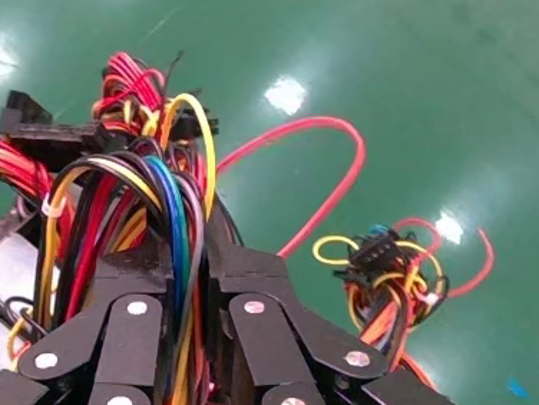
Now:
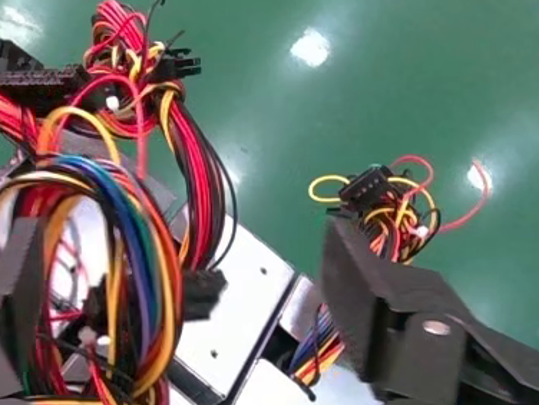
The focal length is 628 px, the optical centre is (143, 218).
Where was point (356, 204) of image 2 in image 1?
[365, 269]
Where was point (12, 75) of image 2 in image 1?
[26, 128]
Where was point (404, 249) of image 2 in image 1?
[414, 315]
